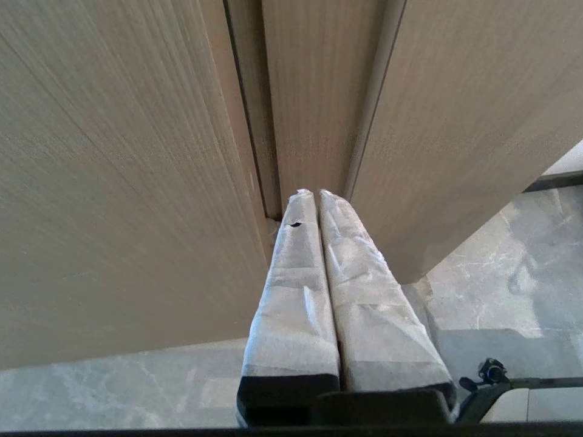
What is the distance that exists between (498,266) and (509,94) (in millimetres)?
575

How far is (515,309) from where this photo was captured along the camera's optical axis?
27.93 inches

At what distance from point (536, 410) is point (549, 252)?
0.420 meters

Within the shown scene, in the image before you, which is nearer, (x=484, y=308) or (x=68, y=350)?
(x=68, y=350)

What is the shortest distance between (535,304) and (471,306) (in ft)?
0.375

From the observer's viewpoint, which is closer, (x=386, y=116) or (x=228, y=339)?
(x=386, y=116)

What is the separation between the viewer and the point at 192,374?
2.206 feet

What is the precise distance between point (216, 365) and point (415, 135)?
55.2 centimetres

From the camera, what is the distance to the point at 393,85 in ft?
0.742

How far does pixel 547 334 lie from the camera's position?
2.271 feet

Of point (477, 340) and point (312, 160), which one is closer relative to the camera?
point (312, 160)

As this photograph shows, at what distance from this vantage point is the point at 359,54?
0.689ft

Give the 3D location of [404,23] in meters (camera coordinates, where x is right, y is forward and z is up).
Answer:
(0.052, 0.187, 0.091)

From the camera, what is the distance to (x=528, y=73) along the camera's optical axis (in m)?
0.233

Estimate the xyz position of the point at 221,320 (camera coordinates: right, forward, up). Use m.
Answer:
(-0.093, 0.522, -0.135)

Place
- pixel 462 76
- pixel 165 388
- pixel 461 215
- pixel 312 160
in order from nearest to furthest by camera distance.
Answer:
1. pixel 462 76
2. pixel 312 160
3. pixel 461 215
4. pixel 165 388

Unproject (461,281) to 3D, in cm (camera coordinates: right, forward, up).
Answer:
(30.8, 73.0, -11.5)

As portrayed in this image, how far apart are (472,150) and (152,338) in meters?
0.500

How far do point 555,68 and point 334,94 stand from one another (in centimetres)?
12.6

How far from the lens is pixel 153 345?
0.631 m

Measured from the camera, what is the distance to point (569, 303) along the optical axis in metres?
0.714

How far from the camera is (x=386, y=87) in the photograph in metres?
0.226

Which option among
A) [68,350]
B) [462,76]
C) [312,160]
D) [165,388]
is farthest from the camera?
[165,388]
